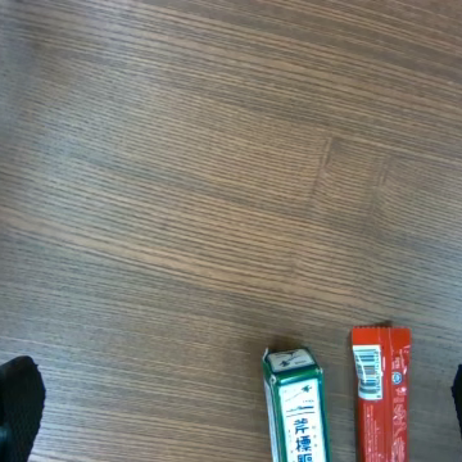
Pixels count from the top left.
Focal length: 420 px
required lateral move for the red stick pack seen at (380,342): right
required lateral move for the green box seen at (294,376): right
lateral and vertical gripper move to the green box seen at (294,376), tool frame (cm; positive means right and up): [2, -9]
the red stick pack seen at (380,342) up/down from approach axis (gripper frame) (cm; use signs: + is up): -10
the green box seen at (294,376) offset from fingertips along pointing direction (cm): 9
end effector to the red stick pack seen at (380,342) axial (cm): 12
